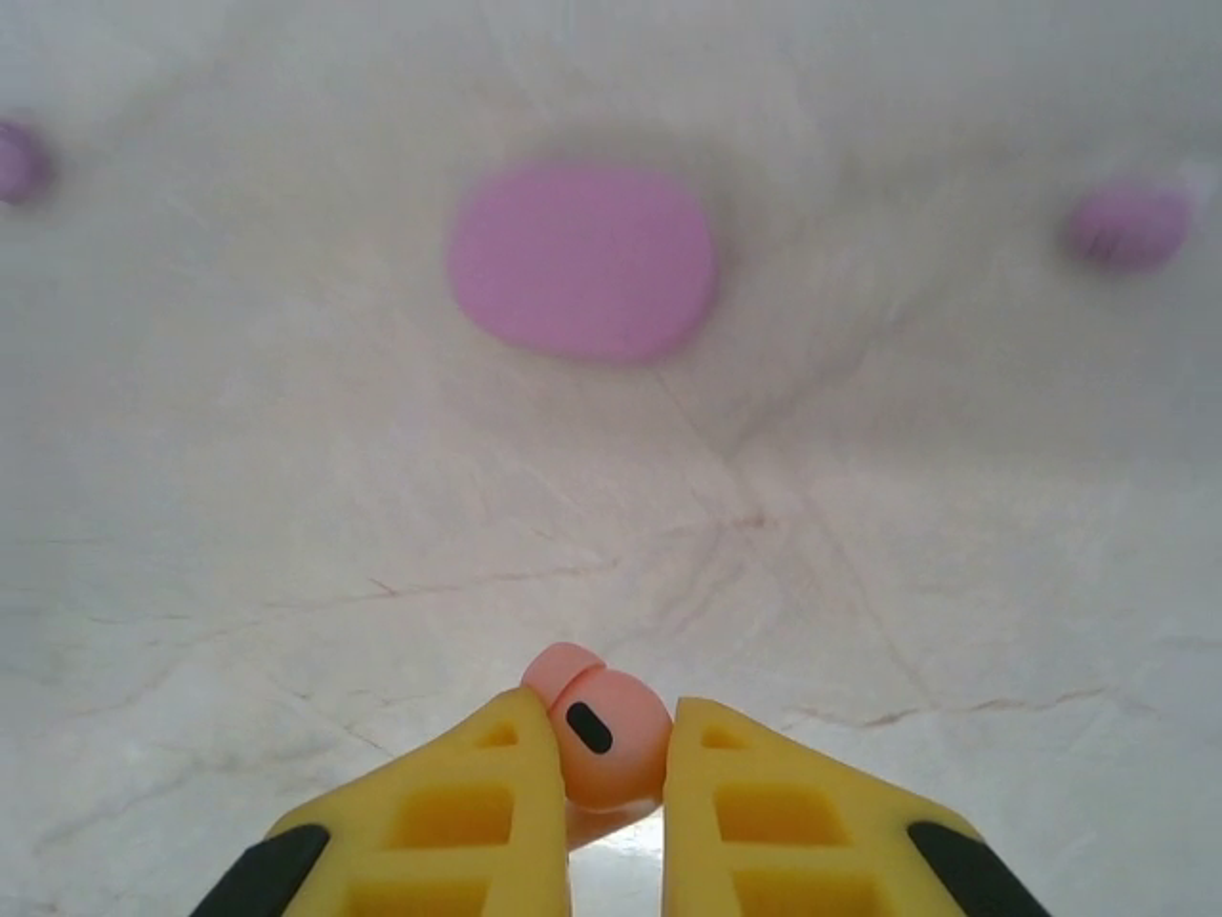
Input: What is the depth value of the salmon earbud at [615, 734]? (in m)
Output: 0.080 m
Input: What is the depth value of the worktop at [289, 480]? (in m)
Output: 0.201 m
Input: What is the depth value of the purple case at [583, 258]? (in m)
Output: 0.160 m
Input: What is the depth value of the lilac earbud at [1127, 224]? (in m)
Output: 0.156 m
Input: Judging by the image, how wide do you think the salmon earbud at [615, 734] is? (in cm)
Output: 1.2 cm
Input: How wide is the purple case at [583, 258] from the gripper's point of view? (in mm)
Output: 41 mm
